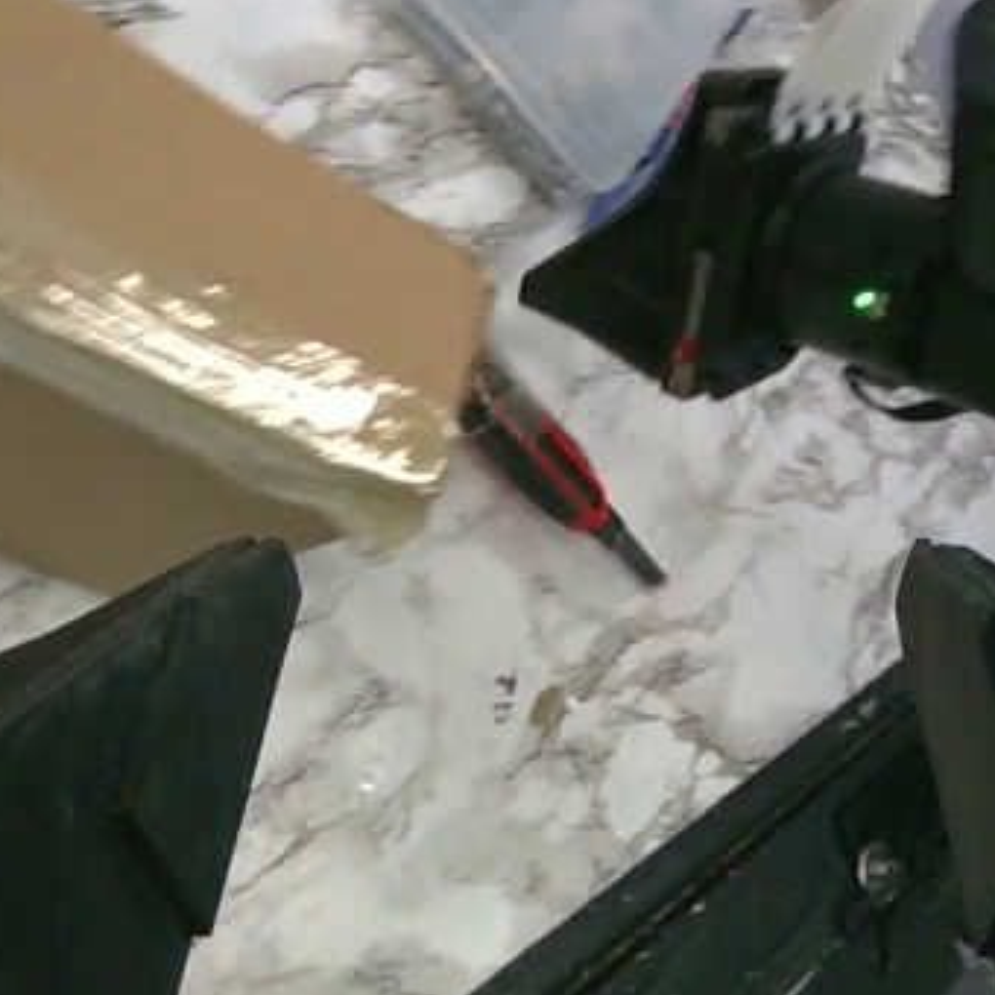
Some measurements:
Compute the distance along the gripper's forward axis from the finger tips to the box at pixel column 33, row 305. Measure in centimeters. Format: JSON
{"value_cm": 5.7}
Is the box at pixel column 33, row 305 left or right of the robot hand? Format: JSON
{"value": "left"}
